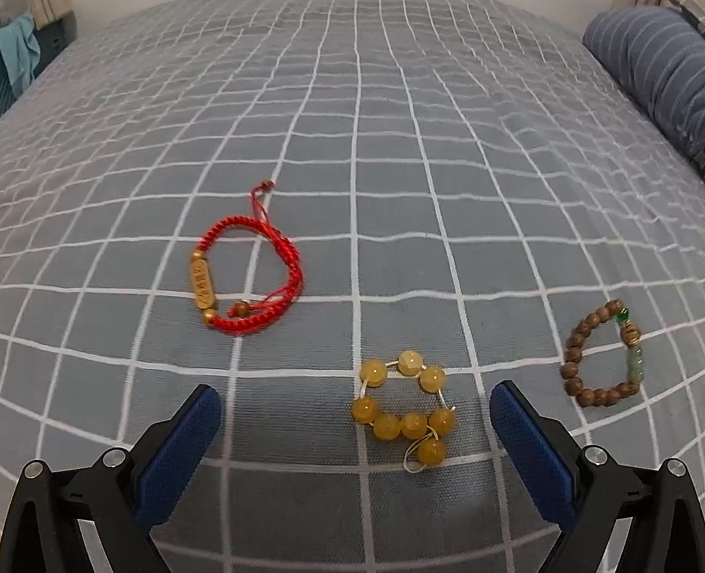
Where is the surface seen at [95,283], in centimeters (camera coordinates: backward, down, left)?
(-14.5, -0.3, 14.2)

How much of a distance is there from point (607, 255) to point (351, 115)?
22.6 centimetres

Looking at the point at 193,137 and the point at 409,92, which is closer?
the point at 193,137

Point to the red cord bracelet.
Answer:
(248,272)

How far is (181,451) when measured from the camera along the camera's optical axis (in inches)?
3.06

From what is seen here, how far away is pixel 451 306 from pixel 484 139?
183 millimetres

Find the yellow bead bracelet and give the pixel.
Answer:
(407, 412)

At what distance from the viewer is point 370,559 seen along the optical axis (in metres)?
0.085

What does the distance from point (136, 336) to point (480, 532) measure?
0.164m

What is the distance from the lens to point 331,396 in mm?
122

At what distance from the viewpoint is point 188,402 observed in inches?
3.72

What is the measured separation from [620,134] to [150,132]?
1.926 ft

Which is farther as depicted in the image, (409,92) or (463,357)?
(409,92)

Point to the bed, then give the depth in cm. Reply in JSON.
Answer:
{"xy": [411, 130], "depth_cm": 24.8}

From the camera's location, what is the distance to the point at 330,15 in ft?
1.593

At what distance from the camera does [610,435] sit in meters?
0.108

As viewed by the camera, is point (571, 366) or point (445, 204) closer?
point (571, 366)

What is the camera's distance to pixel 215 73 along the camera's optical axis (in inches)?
13.15

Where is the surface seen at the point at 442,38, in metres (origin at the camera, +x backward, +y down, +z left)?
(-0.458, -0.440, -0.157)

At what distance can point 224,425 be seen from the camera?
0.112m
